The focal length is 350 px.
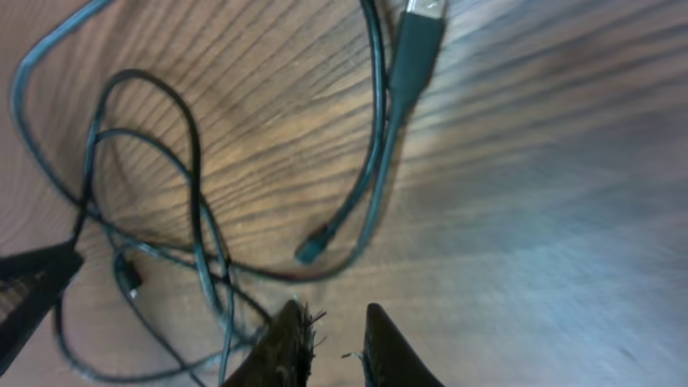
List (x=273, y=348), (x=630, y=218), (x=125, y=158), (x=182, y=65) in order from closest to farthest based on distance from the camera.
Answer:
1. (x=273, y=348)
2. (x=630, y=218)
3. (x=182, y=65)
4. (x=125, y=158)

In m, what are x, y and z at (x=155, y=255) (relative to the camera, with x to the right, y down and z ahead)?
(-0.147, 0.050, 0.274)

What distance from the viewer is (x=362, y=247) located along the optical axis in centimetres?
17.7

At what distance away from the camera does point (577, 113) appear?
0.374 feet

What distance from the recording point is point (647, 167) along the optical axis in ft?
0.365

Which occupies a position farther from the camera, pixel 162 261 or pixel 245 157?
pixel 162 261

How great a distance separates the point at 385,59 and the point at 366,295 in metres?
0.120

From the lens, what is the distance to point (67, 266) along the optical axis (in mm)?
204

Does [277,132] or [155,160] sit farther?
[155,160]

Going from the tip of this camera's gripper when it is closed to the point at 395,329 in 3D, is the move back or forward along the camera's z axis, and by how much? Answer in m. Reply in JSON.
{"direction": "back", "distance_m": 0.019}

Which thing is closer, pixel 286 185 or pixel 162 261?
pixel 286 185

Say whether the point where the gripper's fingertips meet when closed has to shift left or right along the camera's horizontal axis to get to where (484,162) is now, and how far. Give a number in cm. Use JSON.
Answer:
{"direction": "right", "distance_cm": 5.5}

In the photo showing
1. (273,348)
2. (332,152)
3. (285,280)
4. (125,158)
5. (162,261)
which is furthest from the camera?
(162,261)

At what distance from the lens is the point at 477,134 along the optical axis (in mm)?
131

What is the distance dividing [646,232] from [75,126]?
33.5 cm

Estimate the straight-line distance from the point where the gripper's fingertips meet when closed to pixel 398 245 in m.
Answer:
0.078

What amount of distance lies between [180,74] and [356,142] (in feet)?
0.351

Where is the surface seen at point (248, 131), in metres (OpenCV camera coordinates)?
(-0.048, -0.031, 0.180)

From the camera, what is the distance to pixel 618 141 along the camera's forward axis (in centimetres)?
11.2

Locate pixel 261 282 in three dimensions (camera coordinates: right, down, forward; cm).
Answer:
(-5.1, 5.9, 22.5)

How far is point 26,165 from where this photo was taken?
1.037ft

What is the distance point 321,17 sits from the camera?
140mm

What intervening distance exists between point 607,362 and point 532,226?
68mm

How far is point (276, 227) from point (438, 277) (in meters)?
0.092

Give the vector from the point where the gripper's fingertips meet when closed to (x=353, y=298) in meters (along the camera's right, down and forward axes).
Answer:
(0.007, 0.025, 0.100)

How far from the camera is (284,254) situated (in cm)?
20.6

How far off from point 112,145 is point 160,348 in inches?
8.41
